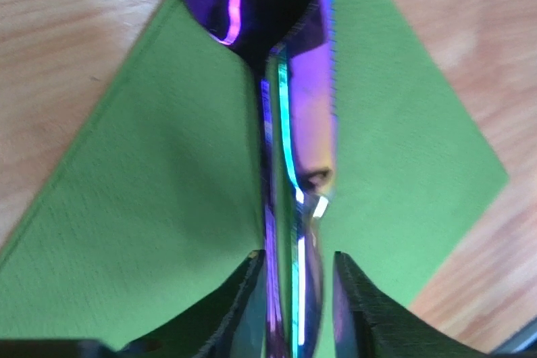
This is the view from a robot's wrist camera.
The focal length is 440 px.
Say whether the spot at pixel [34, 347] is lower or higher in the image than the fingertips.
In the image, the spot at pixel [34, 347] appears lower than the fingertips.

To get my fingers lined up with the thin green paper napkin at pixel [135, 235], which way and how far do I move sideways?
4.9 cm to the left, more or less.

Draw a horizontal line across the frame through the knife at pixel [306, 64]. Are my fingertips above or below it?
The fingertips appear below the knife at pixel [306, 64] in the frame.

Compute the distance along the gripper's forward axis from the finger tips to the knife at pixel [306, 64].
About 3.1 cm, forward only.

